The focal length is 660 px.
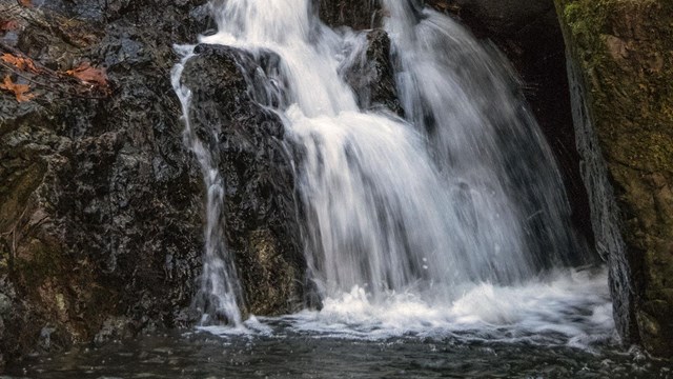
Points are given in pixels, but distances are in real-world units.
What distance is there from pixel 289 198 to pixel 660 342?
11.4 ft

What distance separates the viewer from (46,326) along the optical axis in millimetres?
4668

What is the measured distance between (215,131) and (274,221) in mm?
1149

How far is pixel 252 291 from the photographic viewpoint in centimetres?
577

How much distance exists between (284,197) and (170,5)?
3.73 m

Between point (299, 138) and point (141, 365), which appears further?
point (299, 138)

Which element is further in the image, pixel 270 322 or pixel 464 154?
pixel 464 154

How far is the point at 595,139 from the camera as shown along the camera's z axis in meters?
4.77

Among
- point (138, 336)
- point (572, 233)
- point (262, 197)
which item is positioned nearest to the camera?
point (138, 336)

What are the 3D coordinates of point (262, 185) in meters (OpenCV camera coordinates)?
(-0.72, -0.04, 6.34)

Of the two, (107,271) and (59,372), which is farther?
(107,271)

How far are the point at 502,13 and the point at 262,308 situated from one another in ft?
19.4

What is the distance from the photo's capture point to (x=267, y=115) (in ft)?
23.0

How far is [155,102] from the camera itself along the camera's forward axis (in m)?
6.51

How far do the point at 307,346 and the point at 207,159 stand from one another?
241cm

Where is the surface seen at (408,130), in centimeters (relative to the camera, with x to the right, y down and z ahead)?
(86, -71, 785)

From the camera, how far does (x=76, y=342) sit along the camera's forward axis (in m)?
4.75

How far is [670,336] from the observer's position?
438 centimetres

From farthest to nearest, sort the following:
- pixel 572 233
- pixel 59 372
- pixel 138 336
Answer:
pixel 572 233
pixel 138 336
pixel 59 372

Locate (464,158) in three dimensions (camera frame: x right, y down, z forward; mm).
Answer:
(1568, -381, 8062)

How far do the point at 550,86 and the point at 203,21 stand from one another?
15.8 feet

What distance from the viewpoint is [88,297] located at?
503 centimetres

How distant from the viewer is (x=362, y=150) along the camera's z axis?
7.15m
